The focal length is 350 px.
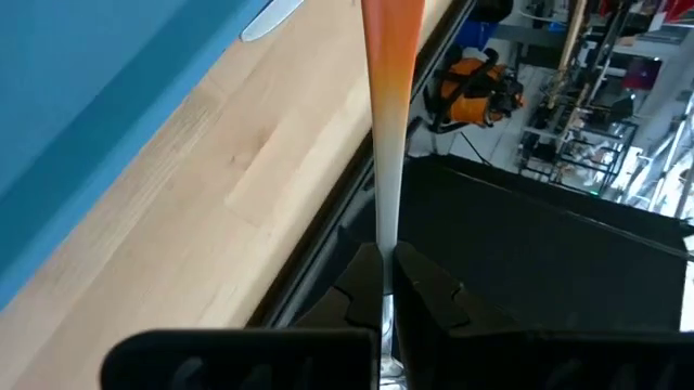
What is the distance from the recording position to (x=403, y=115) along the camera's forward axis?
0.312ft

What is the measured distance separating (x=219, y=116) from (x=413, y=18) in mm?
165

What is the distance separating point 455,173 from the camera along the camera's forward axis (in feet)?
8.513

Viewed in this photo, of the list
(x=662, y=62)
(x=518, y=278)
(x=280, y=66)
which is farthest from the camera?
(x=662, y=62)

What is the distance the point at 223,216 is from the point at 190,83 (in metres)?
0.110

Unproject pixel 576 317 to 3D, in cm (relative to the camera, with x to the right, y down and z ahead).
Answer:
(113.1, 59.9, 172.9)

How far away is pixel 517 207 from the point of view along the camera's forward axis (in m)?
2.292

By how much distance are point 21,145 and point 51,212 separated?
31 millimetres

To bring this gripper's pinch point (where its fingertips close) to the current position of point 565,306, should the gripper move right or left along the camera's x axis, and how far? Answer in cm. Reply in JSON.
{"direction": "right", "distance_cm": 109.7}

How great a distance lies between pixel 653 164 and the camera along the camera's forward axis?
3.926m

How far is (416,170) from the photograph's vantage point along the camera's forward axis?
263.8cm

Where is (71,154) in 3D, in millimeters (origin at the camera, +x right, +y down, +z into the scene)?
(-123, -19, 154)

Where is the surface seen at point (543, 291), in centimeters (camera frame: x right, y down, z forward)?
(103.2, 50.0, 184.5)

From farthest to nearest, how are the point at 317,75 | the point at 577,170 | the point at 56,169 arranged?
1. the point at 577,170
2. the point at 317,75
3. the point at 56,169

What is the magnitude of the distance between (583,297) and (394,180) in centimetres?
215.3

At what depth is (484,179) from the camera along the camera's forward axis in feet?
8.350

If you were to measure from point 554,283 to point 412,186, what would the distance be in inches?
41.82

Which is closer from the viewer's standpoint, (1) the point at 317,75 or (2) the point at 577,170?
(1) the point at 317,75

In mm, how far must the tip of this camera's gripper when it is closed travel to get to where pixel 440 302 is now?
42

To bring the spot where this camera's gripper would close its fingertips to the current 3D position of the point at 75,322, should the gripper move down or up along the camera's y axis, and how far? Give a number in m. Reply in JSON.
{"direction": "down", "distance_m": 0.052}

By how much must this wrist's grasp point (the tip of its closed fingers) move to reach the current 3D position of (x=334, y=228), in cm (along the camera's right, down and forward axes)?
(-2.5, 1.3, 25.0)

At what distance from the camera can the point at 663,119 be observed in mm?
3852

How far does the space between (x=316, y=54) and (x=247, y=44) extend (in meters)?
0.066

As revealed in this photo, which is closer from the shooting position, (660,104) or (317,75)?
(317,75)

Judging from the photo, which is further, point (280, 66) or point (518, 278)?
point (518, 278)

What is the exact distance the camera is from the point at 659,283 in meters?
1.807

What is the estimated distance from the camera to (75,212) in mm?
153
